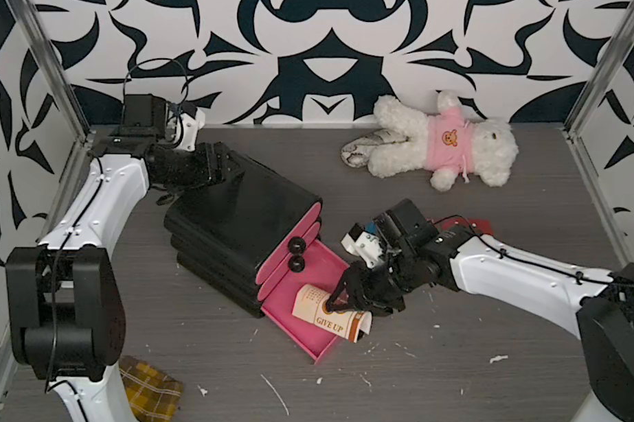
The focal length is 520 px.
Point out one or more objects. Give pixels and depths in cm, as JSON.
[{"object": "white teddy bear pink shirt", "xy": [446, 144], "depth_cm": 108.8}]
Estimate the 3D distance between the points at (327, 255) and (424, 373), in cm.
26.2
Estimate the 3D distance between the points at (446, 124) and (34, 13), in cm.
86.0
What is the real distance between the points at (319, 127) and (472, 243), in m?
0.65
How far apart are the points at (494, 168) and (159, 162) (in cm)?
70.4
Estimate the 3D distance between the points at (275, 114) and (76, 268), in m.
0.80
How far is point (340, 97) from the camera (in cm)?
121.2
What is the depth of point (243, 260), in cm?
80.8
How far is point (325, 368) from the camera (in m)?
0.87
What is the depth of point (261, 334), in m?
0.91
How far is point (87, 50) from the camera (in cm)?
110.4
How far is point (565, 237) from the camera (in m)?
1.04
